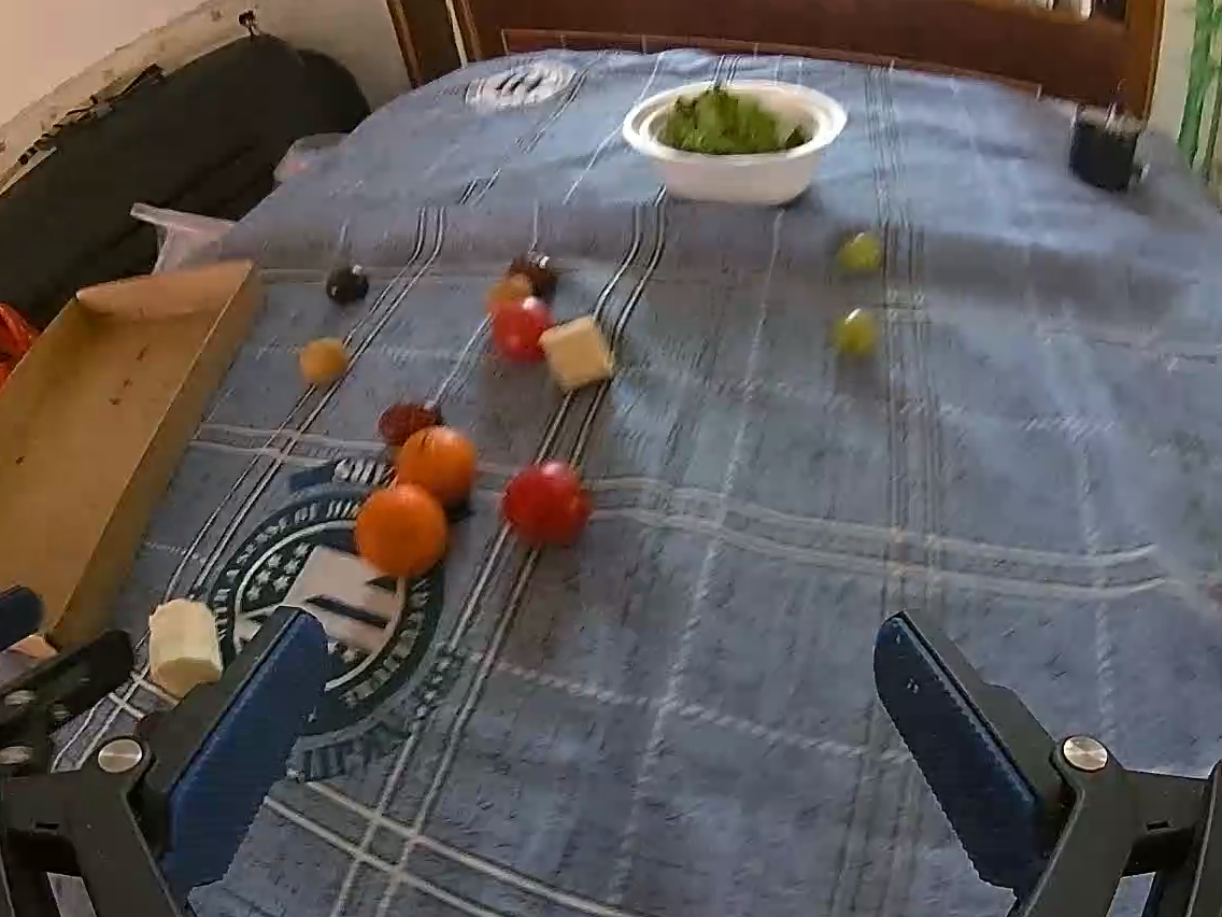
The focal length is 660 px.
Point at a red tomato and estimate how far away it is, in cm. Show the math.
Pixel: (546, 505)
Endpoints: (525, 468), (566, 542)
Size in pixels = √((566 − 525)² + (542 − 468)²) = 85 px
Real size ≈ 3.2 cm
Depth = focal length × real size ÷ size in pixels = 660 × 3.2 ÷ 85 = 24.8 cm
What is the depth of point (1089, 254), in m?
0.320
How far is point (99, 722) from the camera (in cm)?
21.2
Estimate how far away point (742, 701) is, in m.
0.198
